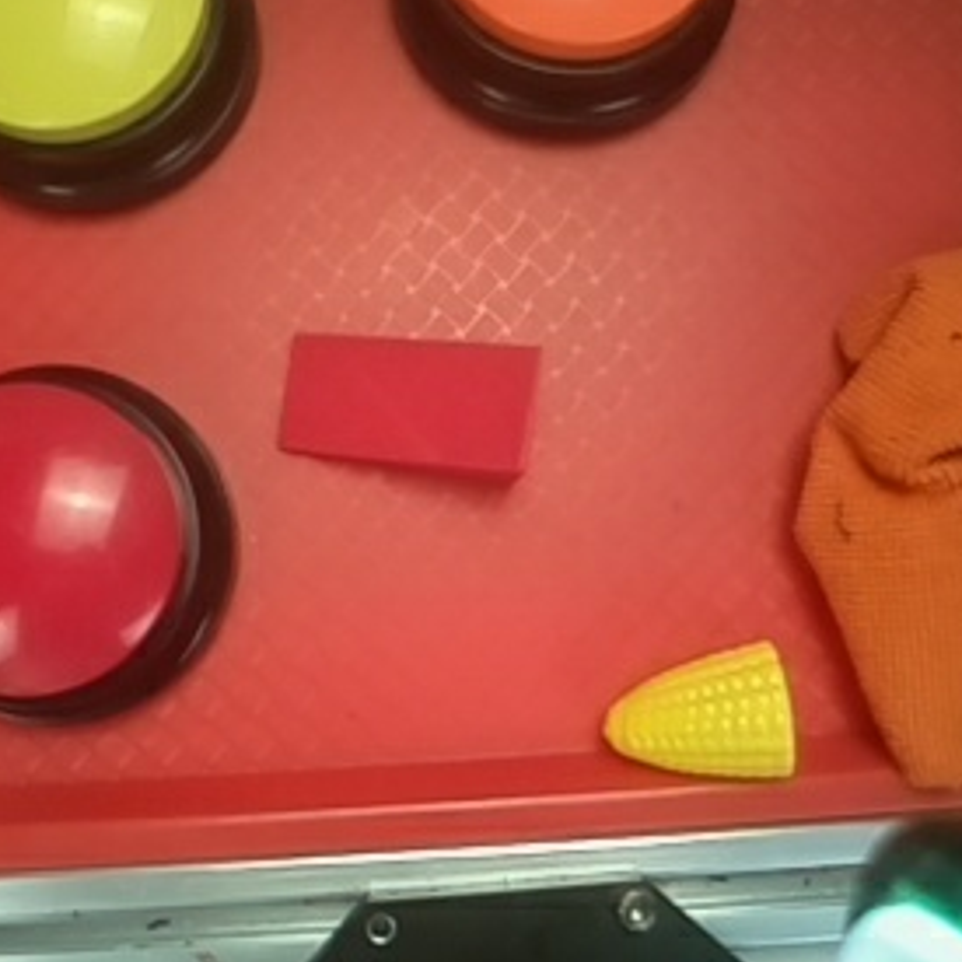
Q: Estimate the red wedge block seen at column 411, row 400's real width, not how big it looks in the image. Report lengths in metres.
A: 0.032 m
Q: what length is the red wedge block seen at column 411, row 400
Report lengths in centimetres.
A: 6.2 cm
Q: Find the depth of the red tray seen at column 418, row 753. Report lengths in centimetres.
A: 28.8 cm
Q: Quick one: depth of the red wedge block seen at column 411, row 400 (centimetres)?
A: 28.6 cm
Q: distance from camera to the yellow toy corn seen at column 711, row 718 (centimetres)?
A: 27.7 cm
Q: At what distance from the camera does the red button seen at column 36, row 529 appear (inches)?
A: 10.2 in
